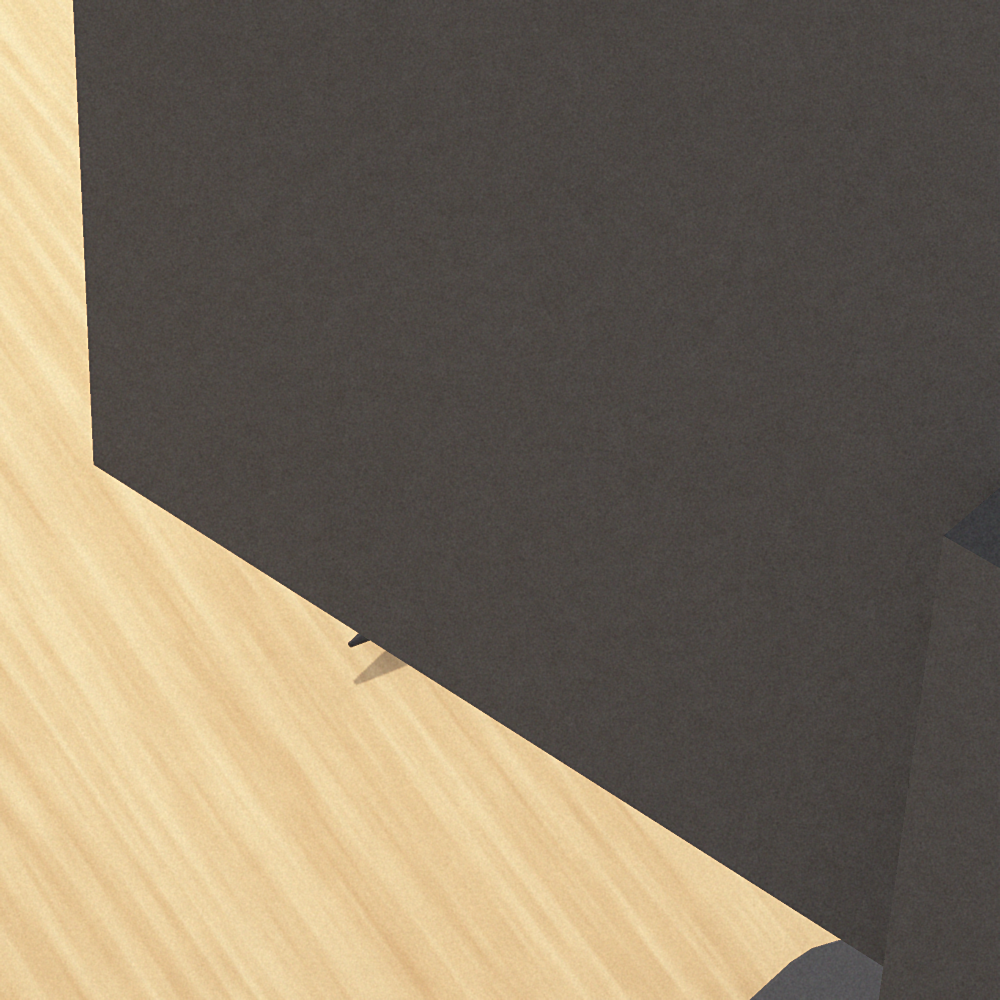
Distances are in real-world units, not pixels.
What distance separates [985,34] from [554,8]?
0.117 meters

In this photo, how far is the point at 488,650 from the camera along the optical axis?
1.055 metres

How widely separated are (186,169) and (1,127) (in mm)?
396

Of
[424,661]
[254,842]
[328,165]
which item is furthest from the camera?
[254,842]

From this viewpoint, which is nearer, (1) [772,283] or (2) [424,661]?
(1) [772,283]

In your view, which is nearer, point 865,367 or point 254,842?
point 865,367

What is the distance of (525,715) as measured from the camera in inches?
41.70

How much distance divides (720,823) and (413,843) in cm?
18.0

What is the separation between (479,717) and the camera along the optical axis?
1.226 metres

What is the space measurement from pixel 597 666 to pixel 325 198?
0.130 m

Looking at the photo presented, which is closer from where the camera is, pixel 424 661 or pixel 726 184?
pixel 726 184

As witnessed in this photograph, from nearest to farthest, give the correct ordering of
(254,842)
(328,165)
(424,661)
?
1. (328,165)
2. (424,661)
3. (254,842)

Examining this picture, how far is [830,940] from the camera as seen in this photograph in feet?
3.831

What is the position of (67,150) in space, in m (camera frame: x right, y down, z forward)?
(-0.142, -0.115, 1.411)

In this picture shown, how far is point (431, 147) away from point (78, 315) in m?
0.401

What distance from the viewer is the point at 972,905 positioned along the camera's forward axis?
93.4 cm

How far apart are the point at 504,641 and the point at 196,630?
21.8cm

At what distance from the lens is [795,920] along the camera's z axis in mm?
1173

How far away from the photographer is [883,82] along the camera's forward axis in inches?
33.82

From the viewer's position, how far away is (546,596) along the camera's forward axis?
3.371 feet

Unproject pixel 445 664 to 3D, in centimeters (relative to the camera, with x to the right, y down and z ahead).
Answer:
(-1.4, 4.1, 107.1)

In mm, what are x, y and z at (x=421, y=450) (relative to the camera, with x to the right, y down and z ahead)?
(-19, -12, 1031)

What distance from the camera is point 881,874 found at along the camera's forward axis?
0.995 meters
